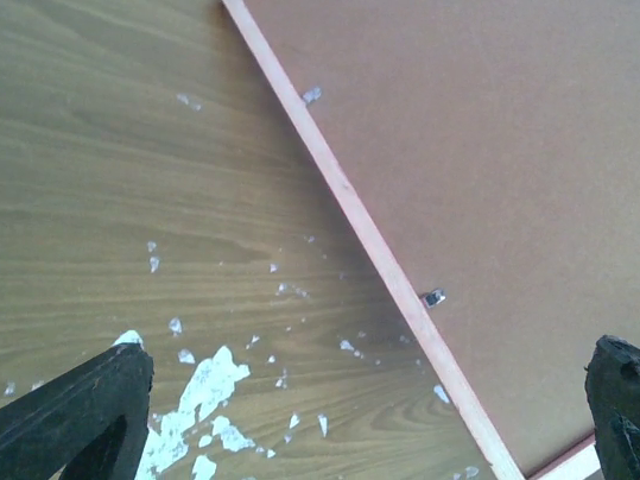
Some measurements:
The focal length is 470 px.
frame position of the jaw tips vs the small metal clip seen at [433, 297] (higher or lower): lower
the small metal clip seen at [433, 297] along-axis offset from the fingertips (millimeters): 180
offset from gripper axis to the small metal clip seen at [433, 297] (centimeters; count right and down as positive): [4.5, 11.8]
